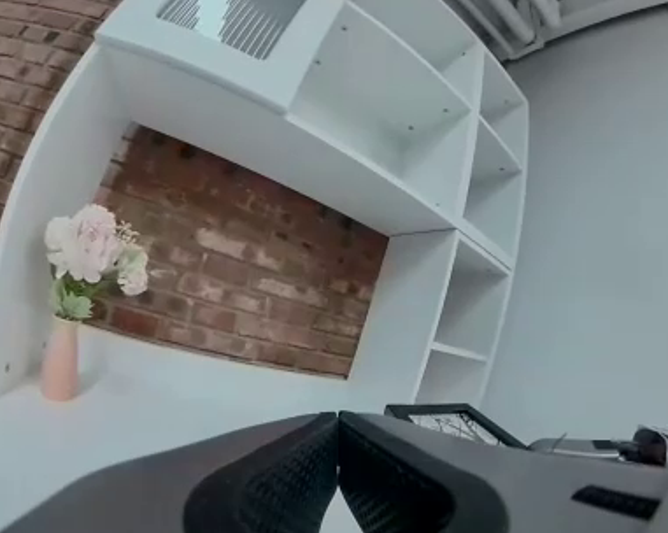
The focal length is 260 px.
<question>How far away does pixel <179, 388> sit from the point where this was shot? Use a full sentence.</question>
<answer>In this image, the depth of pixel <179, 388> is roughly 0.471 metres.</answer>
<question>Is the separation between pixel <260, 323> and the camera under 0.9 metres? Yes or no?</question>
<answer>Yes.</answer>
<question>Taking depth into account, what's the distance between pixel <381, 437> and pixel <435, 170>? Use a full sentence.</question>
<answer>The 3D distance between pixel <381, 437> and pixel <435, 170> comes to 0.654 metres.</answer>
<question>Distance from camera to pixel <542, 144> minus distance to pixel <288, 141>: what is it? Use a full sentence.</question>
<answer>The distance from the camera to pixel <542, 144> minus the distance to pixel <288, 141> comes out to 0.560 metres.</answer>
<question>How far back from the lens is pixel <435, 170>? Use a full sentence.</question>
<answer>The depth of pixel <435, 170> is 0.616 metres.</answer>
